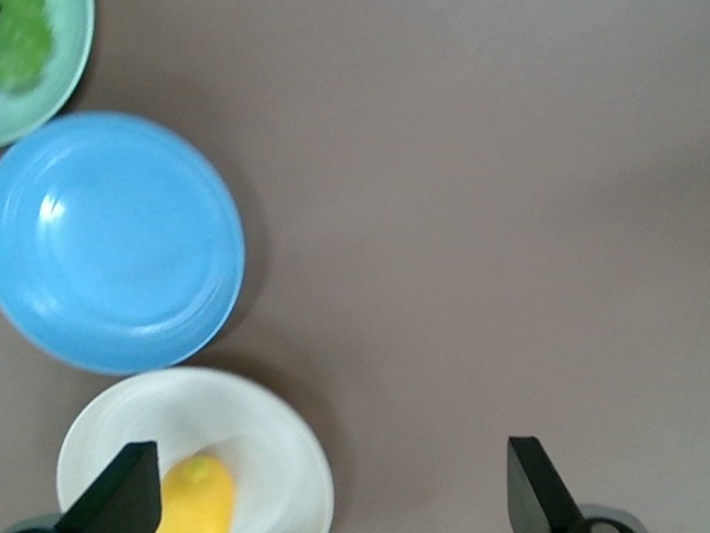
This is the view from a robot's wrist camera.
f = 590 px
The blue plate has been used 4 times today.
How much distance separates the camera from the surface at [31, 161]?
42.1 cm
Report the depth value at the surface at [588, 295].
46.0 cm
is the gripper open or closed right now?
open
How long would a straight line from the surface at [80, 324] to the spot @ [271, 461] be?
19.1 cm
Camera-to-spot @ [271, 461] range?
50.9 cm
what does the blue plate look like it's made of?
It looks like glossy plastic or glazed ceramic.
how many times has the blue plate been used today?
4 times
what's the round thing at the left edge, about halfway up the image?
a blue plate
